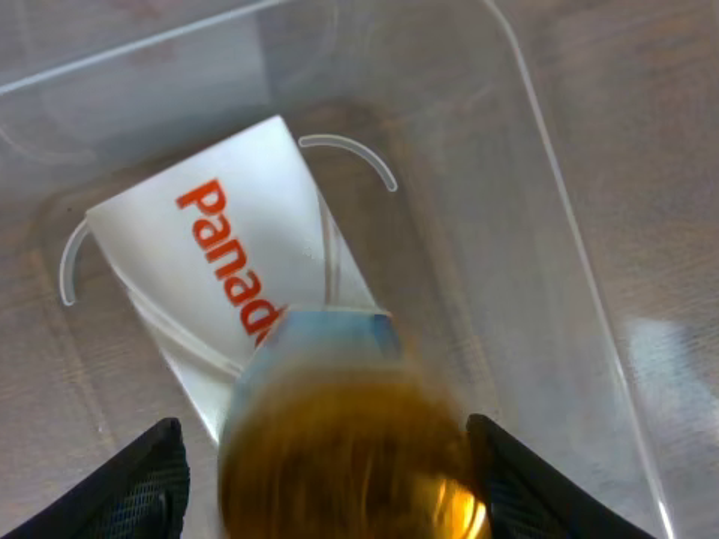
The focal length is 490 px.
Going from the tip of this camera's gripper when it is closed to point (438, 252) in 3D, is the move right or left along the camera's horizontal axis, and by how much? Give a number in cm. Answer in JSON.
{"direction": "right", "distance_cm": 3.1}

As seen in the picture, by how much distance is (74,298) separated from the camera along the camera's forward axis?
0.14m

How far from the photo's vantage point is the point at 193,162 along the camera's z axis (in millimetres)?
109

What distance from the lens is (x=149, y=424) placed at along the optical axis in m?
0.14

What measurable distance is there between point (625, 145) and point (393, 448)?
12.6 centimetres

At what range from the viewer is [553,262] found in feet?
0.51

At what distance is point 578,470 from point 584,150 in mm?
102

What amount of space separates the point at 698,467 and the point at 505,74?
14.2 centimetres

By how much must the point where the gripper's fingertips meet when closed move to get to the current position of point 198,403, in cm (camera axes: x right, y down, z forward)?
(-3.1, -0.3, 1.7)

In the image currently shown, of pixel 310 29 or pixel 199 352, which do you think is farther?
pixel 310 29

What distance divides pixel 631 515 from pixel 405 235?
0.12 metres

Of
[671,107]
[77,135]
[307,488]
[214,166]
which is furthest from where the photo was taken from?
[671,107]

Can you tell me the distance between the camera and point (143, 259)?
0.11m

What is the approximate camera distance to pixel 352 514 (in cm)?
7.9

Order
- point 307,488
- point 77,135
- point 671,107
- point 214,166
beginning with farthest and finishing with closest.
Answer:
point 671,107 → point 77,135 → point 214,166 → point 307,488

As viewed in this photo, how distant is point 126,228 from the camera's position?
0.355ft

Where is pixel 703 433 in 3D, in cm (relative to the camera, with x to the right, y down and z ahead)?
(11.2, 5.4, 16.5)

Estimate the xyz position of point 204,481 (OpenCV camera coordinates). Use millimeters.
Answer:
(-47, 64, 143)

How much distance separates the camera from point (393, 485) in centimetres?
8.0

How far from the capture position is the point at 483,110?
148 millimetres

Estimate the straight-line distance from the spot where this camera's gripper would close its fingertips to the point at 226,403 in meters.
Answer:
0.03

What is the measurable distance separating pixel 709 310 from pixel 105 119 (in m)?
0.20

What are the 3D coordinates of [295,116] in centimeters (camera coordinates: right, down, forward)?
(-1.9, -4.4, 14.0)

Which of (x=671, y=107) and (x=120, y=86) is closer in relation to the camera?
(x=120, y=86)

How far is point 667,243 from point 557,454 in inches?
2.97

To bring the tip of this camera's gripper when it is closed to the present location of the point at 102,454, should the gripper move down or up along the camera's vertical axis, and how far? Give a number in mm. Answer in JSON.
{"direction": "down", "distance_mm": 21}

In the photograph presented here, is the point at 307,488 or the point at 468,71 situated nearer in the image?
the point at 307,488
